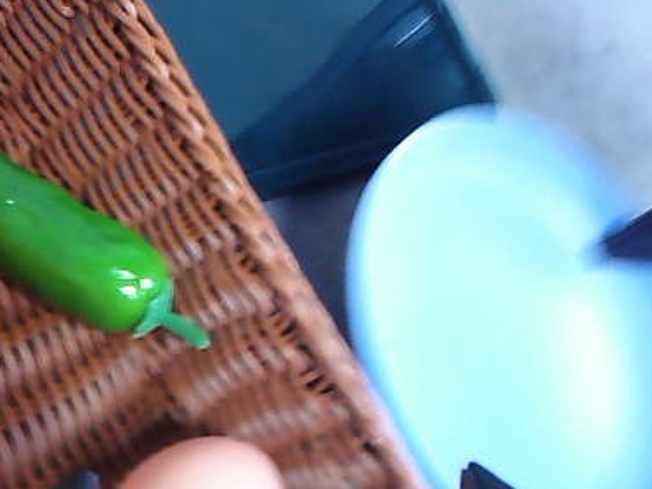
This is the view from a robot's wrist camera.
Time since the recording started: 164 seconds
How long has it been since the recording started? 164 seconds
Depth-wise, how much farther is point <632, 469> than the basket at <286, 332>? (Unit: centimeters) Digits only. 12.9
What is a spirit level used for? It is used to check whether a surface is perfectly horizontal or vertical.
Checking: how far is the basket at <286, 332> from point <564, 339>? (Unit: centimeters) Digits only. 20.1
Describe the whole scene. A shiny green pepper lies on a brown woven surface on the left, with a smooth, rounded pinkish-tan object partly in view below it. On the right is a large pale blue round object, and a dark teal object sits behind at the top. The picture is somewhat blurry, and dark gripper tips show at the edges.
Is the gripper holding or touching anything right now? The dark tips at the edge don't clearly hold anything, though one of them overlaps the pale blue round object in the view.
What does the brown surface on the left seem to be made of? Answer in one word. Wicker
